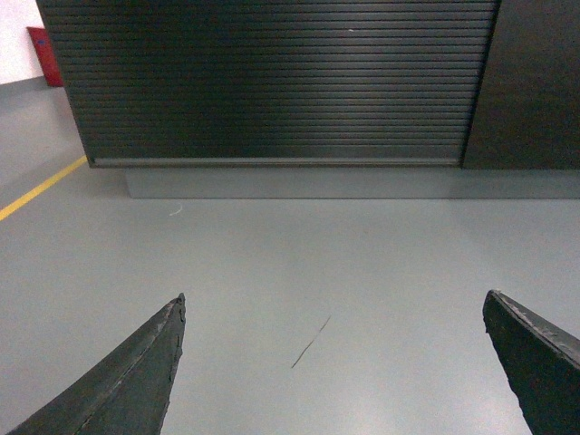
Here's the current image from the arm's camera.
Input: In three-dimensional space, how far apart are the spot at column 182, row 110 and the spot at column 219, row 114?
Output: ~0.13 m
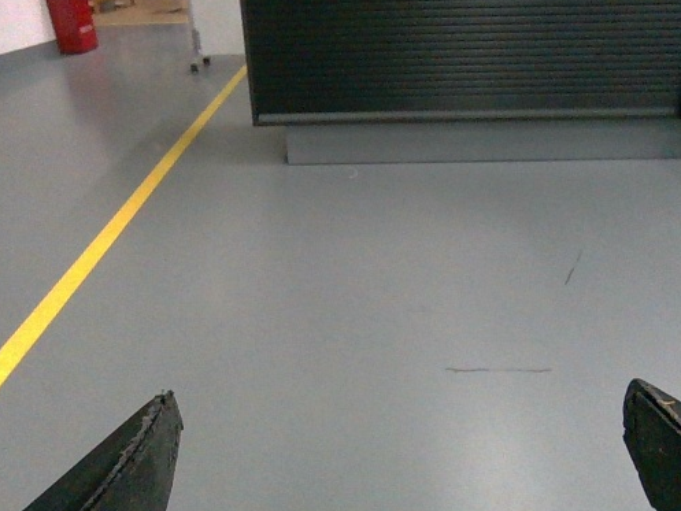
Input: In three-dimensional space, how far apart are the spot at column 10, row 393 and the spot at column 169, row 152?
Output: ~1.24 m
